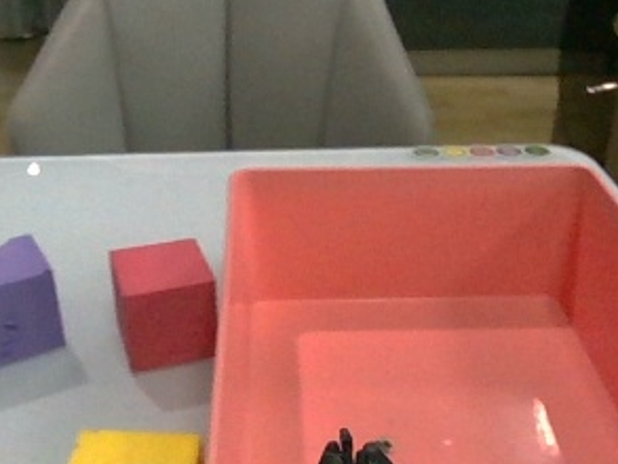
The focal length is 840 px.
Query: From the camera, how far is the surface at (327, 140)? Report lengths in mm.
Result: About 1051 millimetres.
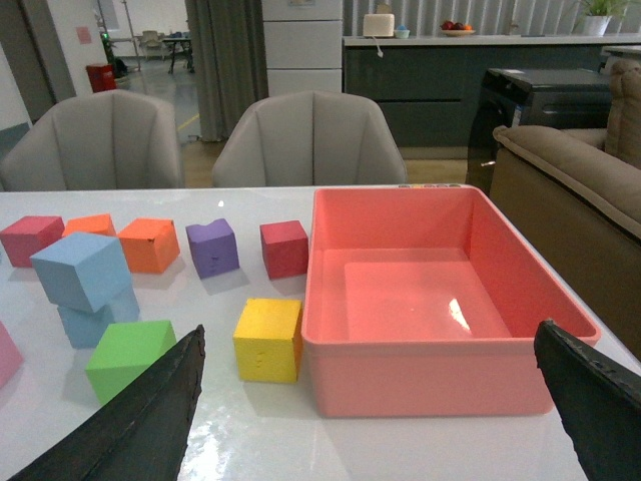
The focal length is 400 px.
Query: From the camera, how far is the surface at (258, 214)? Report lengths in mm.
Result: About 773 millimetres.
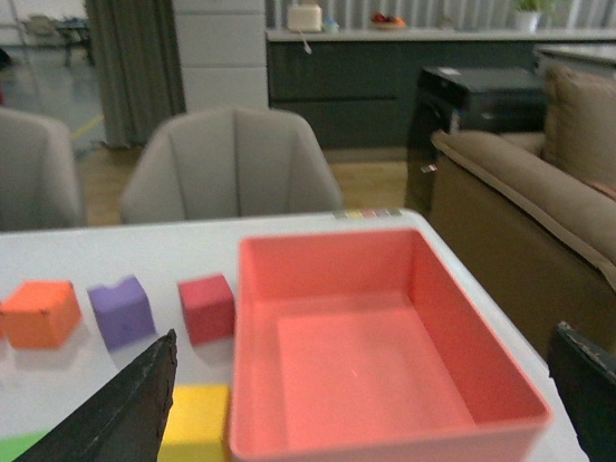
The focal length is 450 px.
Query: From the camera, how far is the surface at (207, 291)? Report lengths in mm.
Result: About 550 millimetres.
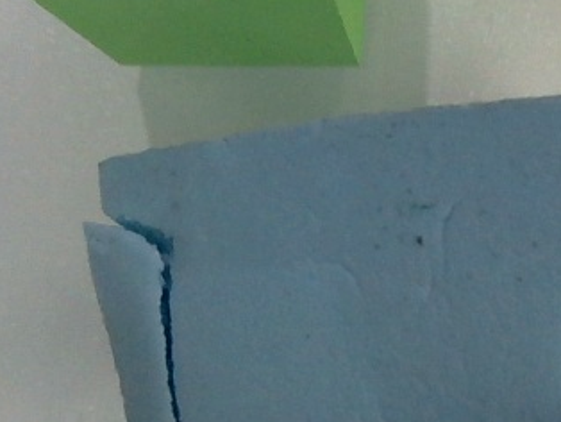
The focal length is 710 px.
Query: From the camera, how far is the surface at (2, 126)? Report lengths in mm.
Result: About 200 millimetres.
